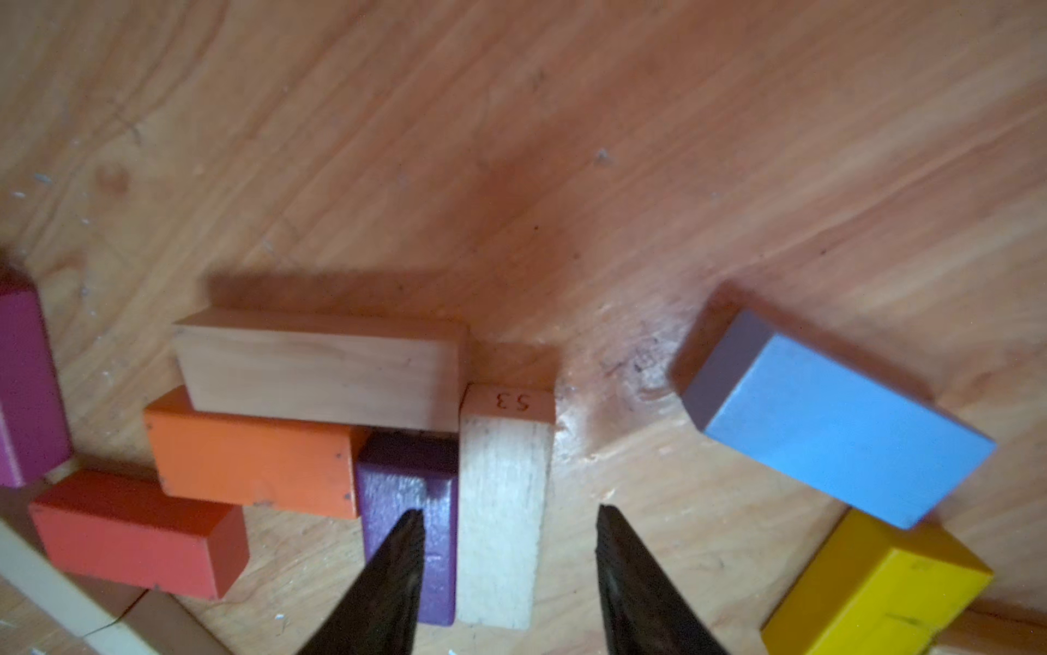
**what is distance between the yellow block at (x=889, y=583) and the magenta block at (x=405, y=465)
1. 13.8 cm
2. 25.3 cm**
1.

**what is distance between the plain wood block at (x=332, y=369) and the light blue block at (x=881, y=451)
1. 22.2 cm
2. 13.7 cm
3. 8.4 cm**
2.

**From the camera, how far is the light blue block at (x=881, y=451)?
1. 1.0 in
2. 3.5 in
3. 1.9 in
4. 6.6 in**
2.

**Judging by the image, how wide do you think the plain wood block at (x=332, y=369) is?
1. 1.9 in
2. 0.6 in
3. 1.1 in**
3.

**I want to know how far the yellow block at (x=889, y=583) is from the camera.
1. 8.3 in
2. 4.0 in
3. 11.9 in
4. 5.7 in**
2.

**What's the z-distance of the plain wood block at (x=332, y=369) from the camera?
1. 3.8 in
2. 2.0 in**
1.

